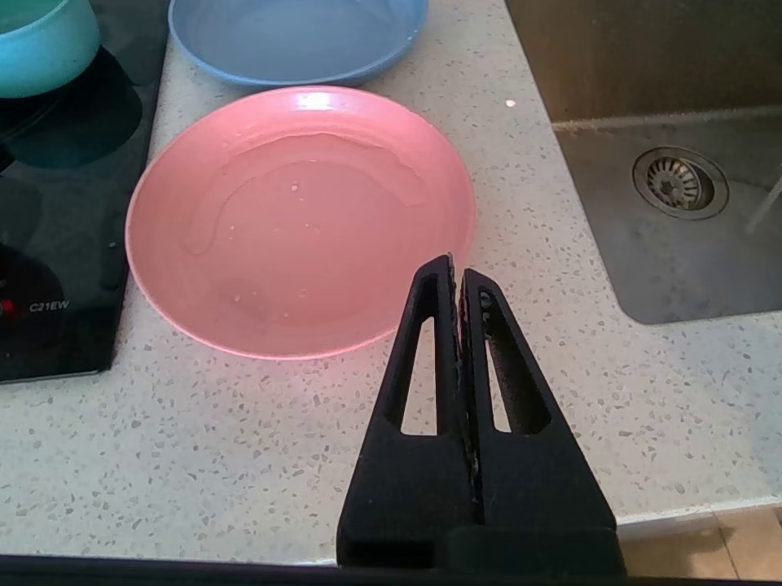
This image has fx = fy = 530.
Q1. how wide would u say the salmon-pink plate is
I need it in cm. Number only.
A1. 19.3

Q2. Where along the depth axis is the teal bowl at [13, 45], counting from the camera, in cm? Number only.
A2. 36.0

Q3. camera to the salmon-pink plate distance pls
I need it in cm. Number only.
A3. 34.2

